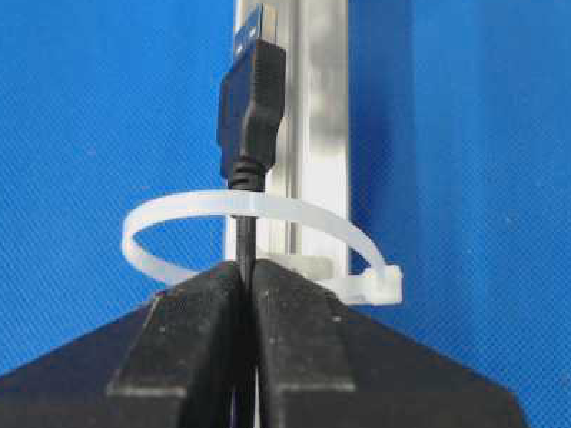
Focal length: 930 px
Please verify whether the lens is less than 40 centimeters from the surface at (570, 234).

Yes

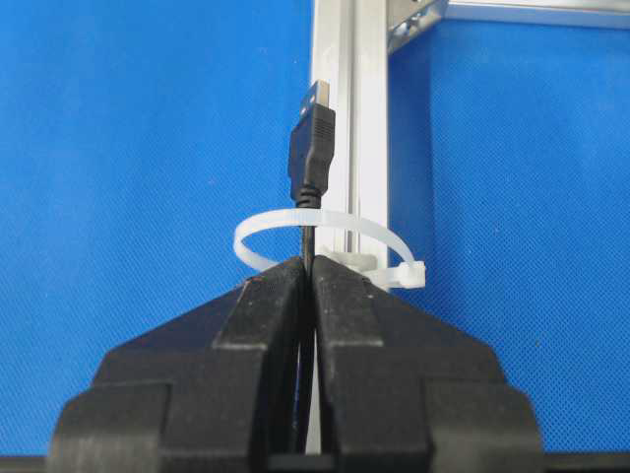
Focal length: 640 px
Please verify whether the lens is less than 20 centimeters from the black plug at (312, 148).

Yes

